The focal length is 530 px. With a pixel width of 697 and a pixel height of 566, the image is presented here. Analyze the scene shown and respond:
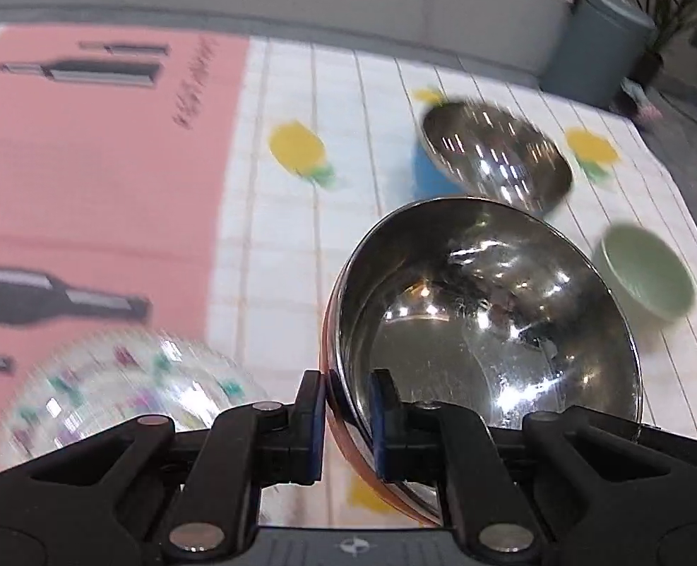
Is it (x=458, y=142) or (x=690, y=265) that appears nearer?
(x=458, y=142)

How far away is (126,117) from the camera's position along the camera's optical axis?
1.288ft

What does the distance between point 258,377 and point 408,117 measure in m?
0.308

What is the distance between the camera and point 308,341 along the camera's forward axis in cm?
31.0

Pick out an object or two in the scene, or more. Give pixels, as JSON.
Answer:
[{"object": "patterned glass dish", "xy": [118, 401]}]

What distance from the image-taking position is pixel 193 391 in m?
0.251

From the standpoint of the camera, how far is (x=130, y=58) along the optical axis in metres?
0.445

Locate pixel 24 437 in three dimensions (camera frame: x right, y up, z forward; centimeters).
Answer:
(-15.3, -7.5, 20.8)

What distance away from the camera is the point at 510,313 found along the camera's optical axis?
0.203 m

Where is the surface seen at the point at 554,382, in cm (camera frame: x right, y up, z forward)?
(8.0, -3.9, 19.2)

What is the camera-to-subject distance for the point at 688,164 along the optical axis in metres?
1.530

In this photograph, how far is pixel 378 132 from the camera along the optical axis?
1.495 feet

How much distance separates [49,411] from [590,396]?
241 mm

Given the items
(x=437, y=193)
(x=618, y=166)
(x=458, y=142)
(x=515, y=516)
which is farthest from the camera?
(x=618, y=166)

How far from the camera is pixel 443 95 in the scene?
20.88 inches

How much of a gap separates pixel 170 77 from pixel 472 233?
36.4 centimetres

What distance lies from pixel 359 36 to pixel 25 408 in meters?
1.454

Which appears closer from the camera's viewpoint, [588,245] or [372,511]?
[372,511]
